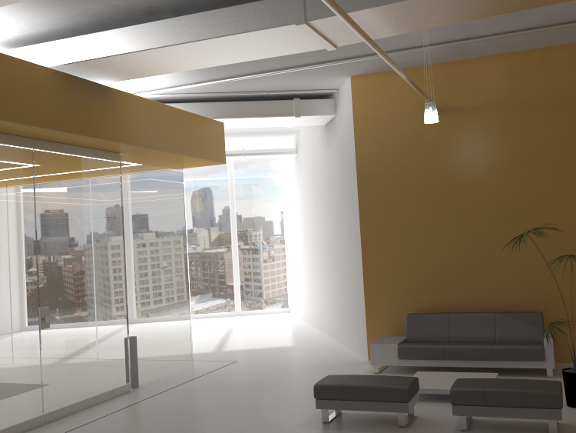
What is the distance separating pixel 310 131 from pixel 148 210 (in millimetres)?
5387

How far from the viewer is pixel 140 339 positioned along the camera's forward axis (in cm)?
962

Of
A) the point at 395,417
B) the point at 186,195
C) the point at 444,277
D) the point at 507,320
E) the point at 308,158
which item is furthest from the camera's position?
the point at 186,195

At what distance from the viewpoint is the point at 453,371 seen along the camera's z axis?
952cm

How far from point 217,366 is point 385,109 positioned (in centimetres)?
486

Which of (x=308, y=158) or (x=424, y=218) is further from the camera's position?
(x=308, y=158)

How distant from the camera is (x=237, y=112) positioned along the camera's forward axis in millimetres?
11784

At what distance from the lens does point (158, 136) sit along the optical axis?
31.1ft

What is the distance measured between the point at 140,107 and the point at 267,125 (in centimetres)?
396

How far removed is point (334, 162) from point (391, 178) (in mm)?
1920

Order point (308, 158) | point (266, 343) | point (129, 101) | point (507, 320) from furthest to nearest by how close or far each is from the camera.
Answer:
point (308, 158) → point (266, 343) → point (507, 320) → point (129, 101)

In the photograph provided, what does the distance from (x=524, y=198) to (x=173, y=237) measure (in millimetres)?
5294

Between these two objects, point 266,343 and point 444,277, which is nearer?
point 444,277

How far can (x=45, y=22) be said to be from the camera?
7.49m

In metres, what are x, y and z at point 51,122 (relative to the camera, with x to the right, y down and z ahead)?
(-2.61, -1.03, 7.42)

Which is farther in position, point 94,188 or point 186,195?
point 186,195

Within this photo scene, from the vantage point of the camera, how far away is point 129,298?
942 centimetres

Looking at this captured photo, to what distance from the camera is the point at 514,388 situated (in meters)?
6.50

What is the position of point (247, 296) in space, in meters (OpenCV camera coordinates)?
(-1.10, 2.17, 18.56)

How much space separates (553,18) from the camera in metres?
8.54

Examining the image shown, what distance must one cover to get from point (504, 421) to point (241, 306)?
39.7ft

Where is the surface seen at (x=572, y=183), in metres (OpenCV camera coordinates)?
(4.01, -0.47, 9.71)

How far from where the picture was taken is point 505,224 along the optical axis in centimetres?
1002
